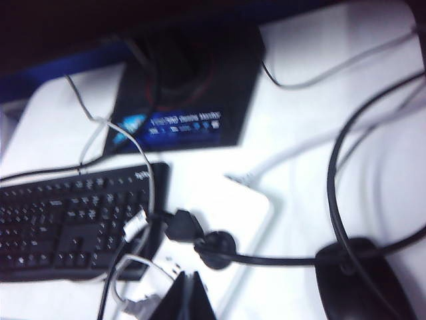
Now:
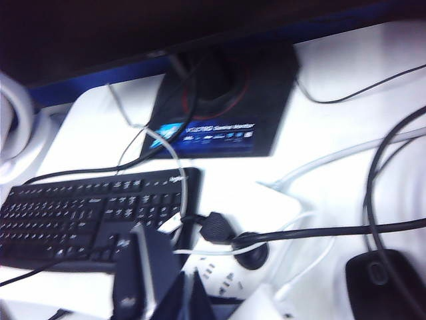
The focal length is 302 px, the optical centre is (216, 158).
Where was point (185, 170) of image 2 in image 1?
[151, 165]
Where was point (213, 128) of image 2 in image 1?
[179, 119]
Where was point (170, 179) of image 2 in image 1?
[136, 176]
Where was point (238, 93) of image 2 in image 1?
[203, 80]
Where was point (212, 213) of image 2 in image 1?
[178, 210]
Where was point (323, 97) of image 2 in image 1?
[290, 81]
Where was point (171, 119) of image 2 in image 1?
[134, 111]
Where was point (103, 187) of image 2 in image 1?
[64, 188]
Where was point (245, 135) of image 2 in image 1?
[213, 126]
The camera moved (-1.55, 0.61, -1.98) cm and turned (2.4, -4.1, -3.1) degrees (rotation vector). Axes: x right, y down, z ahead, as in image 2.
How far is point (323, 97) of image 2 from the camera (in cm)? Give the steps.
In image 1: (290, 81)
Lens distortion: small
Corrected for the turn = (290, 81) rotated by (-2.4, 4.1, 3.1) degrees = (316, 98)
Shift in x = 316 − 323 = -7 px, too small to triangulate
Depth by eye ≈ 40.4 cm
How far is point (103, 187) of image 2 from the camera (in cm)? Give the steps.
In image 1: (64, 188)
Lens distortion: small
Corrected for the turn = (64, 188) rotated by (-2.4, 4.1, 3.1) degrees = (88, 192)
Shift in x = 88 − 103 = -15 px
Pixels from centre = 88 − 216 = -128 px
Depth = (focal length × move right − pixels from centre × move ahead) ÷ shift = (302 × (-1.55) − (-128) × (-1.98)) ÷ (-15) = (-468.1 − 253.44) ÷ (-15) = -721.54 ÷ (-15) = 48.1 cm
